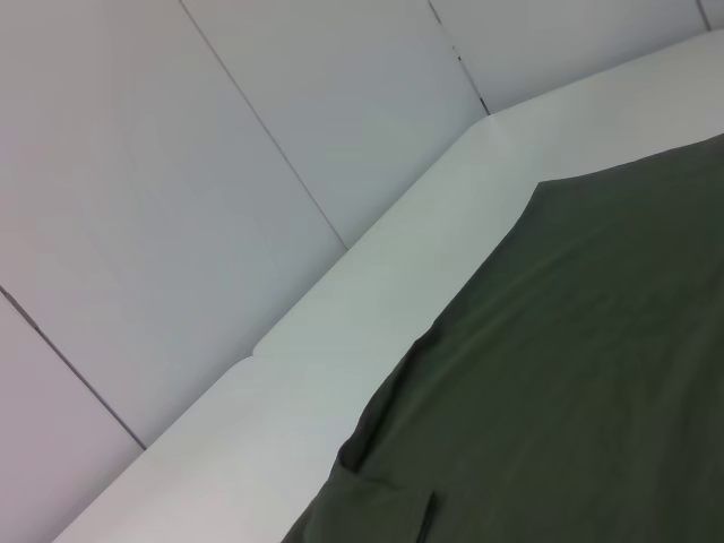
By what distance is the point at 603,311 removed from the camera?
480mm

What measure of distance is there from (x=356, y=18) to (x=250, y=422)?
0.635 m

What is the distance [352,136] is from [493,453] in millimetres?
675

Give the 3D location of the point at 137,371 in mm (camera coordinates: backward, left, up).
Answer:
(-796, 266, -112)

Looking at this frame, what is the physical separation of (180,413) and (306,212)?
31.6 cm

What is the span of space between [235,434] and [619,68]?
70.8 centimetres

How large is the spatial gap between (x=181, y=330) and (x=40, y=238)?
18.9 cm

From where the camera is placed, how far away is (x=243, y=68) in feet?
2.944

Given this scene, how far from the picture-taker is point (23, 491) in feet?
2.349

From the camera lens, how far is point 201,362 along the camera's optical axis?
84.8cm

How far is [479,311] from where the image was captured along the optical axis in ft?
1.910

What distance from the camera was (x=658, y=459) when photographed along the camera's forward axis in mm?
344

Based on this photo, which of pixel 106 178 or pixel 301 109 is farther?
pixel 301 109

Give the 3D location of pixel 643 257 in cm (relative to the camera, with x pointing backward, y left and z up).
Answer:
(-51.2, -20.4, 1.3)

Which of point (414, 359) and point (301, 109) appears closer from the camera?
point (414, 359)

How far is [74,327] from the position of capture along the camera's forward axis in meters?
0.754

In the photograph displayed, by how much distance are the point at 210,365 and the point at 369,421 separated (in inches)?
15.36

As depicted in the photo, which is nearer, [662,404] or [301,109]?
[662,404]

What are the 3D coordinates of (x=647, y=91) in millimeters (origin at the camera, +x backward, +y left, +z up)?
(-816, -330, 217)

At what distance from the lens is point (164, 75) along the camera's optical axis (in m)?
0.827

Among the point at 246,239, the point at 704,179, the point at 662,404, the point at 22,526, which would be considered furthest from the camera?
the point at 246,239

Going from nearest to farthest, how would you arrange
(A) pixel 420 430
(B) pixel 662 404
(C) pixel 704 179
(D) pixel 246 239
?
(B) pixel 662 404
(A) pixel 420 430
(C) pixel 704 179
(D) pixel 246 239

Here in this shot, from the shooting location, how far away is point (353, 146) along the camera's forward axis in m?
1.010
